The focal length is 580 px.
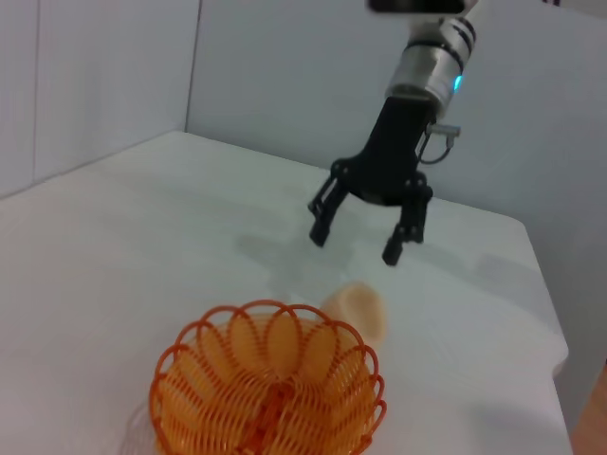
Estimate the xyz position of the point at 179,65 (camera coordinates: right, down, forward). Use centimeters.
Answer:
(-18.9, -26.5, 93.4)

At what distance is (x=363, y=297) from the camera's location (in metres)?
0.513

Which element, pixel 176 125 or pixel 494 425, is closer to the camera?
pixel 494 425

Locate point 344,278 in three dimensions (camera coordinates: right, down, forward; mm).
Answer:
(53, 53, 637)

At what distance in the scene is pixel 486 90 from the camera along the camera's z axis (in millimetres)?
893

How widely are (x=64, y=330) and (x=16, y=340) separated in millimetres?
35

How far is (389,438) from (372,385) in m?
0.059

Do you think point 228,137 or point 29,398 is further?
point 228,137

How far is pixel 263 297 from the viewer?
1.860ft

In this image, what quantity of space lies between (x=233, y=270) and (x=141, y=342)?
0.499 feet

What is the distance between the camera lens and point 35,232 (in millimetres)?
590

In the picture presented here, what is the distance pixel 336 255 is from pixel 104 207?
0.908ft

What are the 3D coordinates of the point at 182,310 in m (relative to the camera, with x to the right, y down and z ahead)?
(-0.103, 0.072, 0.520)

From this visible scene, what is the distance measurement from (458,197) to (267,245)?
1.411 ft

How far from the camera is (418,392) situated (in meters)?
0.484

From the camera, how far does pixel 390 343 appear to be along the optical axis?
0.541 m

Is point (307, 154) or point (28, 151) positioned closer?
point (28, 151)

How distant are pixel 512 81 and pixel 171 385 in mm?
727

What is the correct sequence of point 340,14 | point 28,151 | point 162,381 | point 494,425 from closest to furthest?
point 162,381 → point 494,425 → point 28,151 → point 340,14

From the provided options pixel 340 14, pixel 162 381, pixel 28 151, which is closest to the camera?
pixel 162 381

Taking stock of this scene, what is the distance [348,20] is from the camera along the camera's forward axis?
0.906m

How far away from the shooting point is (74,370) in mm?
428

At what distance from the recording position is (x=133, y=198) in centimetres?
71.3
